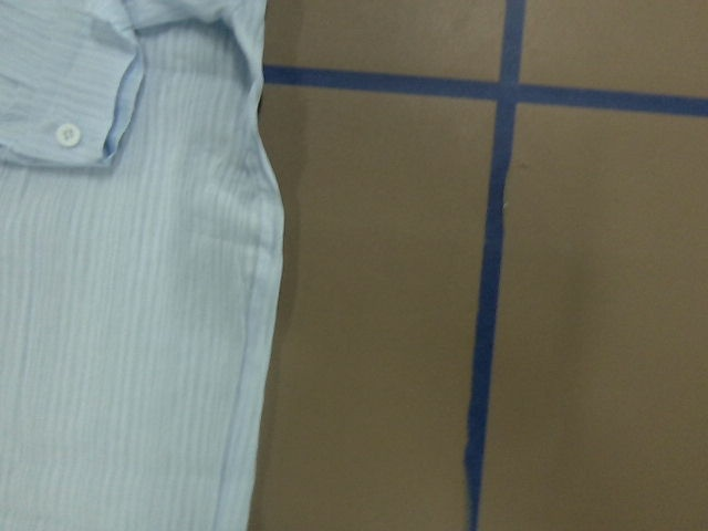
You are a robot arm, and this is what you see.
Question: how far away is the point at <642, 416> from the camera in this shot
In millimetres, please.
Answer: I'd say 251 millimetres.

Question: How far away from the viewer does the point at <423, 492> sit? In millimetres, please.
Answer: Estimated at 257 millimetres.

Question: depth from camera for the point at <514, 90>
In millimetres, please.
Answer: 262 millimetres from the camera.

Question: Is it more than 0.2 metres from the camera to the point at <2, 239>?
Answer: yes

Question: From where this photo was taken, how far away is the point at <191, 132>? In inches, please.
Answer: It's 10.6 inches away.

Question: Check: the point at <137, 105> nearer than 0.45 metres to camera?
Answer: yes

